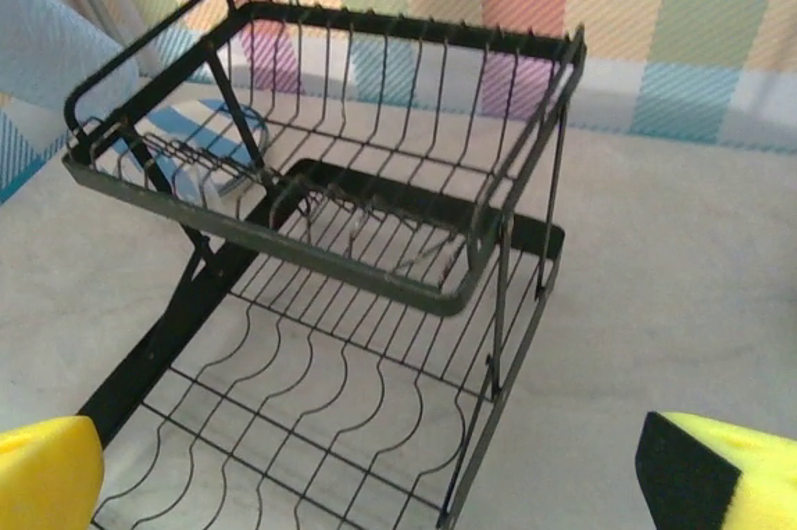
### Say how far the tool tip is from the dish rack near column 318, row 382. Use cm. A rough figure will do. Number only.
40

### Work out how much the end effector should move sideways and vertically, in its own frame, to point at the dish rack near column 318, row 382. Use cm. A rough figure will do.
left 4 / down 25

